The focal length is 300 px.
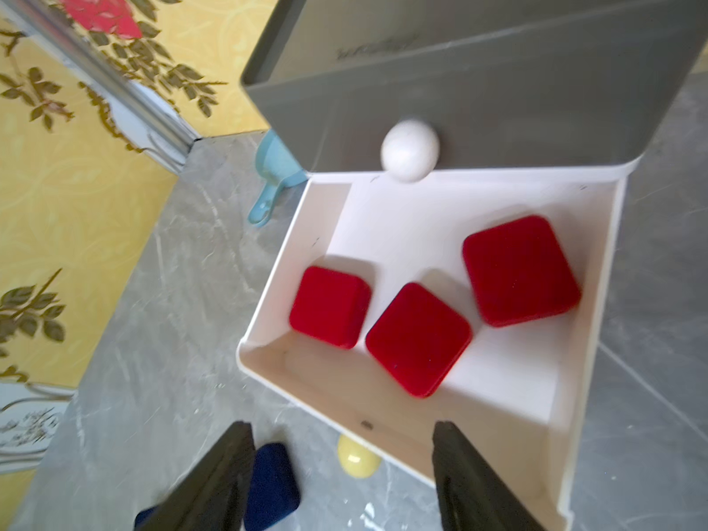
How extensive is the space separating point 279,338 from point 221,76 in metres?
0.442

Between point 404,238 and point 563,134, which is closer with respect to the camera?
point 563,134

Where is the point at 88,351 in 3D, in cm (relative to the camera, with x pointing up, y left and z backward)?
(-14.8, 49.4, -52.3)

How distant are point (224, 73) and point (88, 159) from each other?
0.290 m

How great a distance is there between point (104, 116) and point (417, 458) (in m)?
0.701

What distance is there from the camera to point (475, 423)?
0.627 feet

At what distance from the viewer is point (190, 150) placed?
25.39 inches

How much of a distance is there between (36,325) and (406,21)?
0.658 metres

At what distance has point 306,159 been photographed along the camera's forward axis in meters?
0.212

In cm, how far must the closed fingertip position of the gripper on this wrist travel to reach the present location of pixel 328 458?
22.7

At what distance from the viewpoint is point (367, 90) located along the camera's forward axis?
14.6 centimetres

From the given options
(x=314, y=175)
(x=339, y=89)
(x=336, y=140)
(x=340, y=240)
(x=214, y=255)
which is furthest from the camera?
(x=214, y=255)

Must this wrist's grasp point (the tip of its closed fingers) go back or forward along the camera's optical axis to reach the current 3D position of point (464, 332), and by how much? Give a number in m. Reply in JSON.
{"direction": "forward", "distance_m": 0.097}

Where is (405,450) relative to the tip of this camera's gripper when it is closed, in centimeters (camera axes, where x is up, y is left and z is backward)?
(-4.8, -3.4, -7.9)

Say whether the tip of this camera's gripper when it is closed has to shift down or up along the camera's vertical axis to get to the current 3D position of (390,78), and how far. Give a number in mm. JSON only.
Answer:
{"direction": "up", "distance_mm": 130}

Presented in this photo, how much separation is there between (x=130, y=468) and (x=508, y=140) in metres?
0.518

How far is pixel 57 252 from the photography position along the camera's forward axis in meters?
0.474

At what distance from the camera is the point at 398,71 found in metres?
0.133

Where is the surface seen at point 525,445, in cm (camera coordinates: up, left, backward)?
(-9.8, -9.8, -17.9)

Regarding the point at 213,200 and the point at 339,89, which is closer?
the point at 339,89

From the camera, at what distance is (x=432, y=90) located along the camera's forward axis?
136 millimetres

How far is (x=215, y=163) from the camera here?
55.4cm

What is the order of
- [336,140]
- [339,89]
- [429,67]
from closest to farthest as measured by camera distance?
1. [429,67]
2. [339,89]
3. [336,140]

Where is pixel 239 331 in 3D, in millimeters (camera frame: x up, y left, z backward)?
(-81, 151, -383)

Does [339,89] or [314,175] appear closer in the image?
[339,89]

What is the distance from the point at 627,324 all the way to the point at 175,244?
0.592 metres

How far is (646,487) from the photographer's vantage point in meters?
0.208
